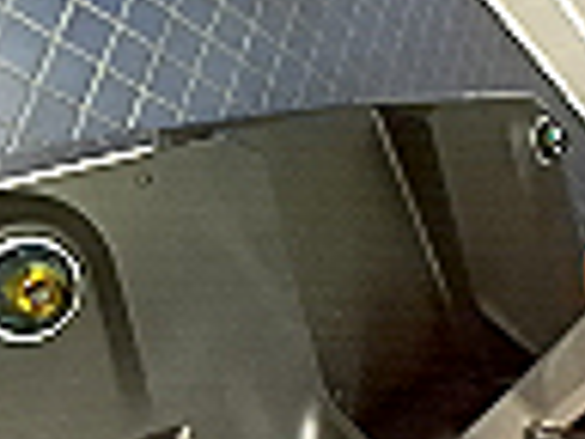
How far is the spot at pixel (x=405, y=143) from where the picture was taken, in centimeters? 51.6 centimeters
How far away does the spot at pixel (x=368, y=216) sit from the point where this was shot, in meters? 0.485 meters
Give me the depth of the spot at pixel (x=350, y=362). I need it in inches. 17.0 inches
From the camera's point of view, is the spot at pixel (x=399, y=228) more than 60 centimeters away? No
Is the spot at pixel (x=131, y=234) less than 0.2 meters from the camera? No
